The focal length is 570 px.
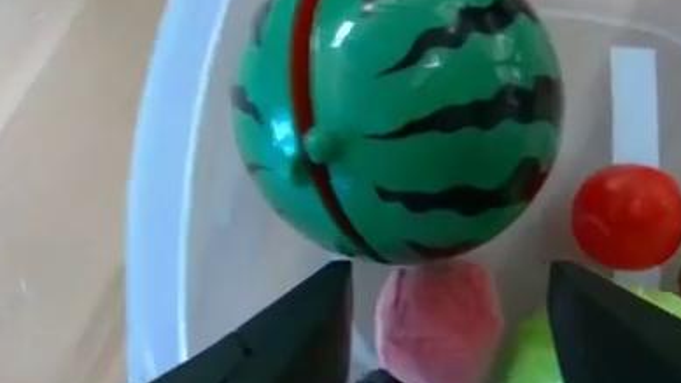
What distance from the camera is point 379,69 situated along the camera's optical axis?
89 millimetres

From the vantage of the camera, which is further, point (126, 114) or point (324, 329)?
point (126, 114)

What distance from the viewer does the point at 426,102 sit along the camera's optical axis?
8.9cm

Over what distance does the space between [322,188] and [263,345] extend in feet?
0.104

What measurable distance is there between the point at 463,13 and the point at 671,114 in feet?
0.284

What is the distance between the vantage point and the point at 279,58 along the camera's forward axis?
0.096 meters

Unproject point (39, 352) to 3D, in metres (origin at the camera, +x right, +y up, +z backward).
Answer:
(-0.078, -0.042, -0.158)

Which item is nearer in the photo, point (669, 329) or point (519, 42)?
point (669, 329)

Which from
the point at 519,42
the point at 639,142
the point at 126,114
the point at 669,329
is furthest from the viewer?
the point at 126,114

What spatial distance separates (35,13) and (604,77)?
15.9 cm

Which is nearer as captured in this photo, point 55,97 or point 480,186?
point 480,186

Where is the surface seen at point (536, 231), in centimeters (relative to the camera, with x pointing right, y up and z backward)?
(5.0, -1.0, -14.0)

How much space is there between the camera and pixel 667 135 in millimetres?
142

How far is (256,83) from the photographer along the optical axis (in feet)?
0.326

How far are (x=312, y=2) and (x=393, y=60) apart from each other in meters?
0.018

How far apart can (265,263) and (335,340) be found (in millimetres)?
62

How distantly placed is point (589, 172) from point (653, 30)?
0.045 meters

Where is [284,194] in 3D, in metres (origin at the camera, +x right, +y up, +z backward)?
(-0.009, -0.001, -0.101)

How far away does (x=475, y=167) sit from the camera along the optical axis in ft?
0.301

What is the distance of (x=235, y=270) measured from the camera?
0.147 m

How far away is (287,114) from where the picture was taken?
9.5cm

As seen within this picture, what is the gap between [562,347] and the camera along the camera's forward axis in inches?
3.75

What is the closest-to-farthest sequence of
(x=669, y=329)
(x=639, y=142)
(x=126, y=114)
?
(x=669, y=329), (x=639, y=142), (x=126, y=114)
